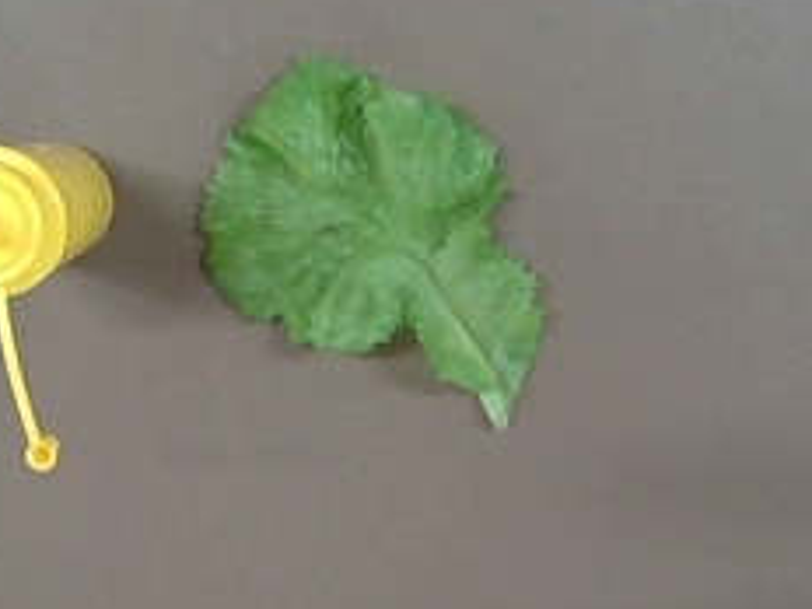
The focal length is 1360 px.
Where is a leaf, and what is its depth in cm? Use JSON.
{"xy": [355, 187], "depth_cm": 55.2}
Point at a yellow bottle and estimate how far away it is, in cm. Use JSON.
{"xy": [5, 211], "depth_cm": 41.5}
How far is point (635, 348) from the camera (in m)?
0.583
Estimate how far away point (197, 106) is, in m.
0.553
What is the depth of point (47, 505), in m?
0.598
